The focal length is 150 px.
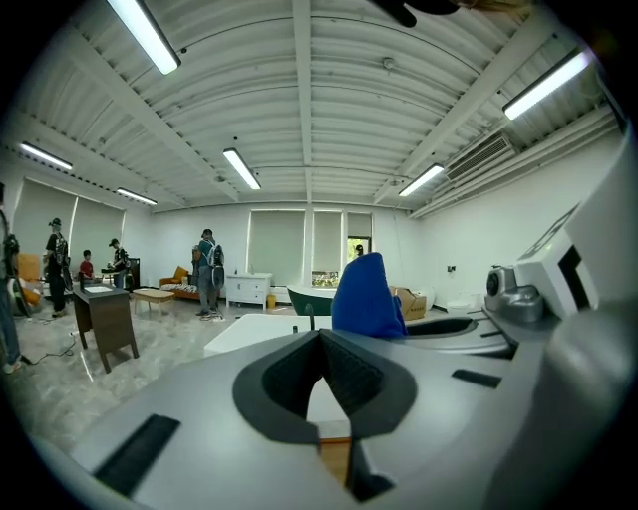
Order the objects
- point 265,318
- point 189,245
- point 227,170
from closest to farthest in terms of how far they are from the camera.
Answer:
point 265,318
point 227,170
point 189,245

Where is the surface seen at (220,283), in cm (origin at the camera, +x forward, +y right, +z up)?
(253.0, -181.9, -50.9)

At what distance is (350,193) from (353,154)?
1.482 m

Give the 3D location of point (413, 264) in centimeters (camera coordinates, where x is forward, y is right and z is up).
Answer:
(373.5, 262.1, -22.2)

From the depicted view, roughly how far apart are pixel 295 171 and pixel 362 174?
1.324 metres

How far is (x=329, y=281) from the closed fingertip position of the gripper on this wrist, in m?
3.890

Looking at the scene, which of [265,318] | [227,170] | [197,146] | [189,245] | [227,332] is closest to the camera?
[227,332]

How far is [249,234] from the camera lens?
3.719 m

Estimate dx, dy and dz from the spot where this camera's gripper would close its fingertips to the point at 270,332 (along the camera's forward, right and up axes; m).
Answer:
(0.936, -0.364, -0.523)

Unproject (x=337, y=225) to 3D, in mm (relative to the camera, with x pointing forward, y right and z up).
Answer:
(3975, 529, 829)

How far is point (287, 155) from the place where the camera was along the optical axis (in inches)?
86.74

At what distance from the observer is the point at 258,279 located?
322.0cm

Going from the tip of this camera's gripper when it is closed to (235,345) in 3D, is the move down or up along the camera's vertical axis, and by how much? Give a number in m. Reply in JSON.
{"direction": "down", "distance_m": 0.508}

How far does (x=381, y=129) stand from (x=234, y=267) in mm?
4047

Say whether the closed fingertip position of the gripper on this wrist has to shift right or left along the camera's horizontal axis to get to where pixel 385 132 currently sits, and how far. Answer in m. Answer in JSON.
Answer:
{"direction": "right", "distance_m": 0.925}

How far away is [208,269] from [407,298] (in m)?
3.755

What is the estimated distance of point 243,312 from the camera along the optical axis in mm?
2846

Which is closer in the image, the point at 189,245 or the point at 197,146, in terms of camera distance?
the point at 197,146

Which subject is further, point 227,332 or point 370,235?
point 370,235

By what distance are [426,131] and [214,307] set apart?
4.637 m

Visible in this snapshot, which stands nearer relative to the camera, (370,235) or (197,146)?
(197,146)

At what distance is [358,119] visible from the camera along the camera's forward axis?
4.800 ft

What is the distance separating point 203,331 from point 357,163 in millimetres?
3753

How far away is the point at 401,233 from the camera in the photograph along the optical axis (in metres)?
3.815

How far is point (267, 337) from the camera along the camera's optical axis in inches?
38.00

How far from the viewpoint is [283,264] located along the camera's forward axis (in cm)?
380.2

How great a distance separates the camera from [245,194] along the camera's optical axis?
3.508 m
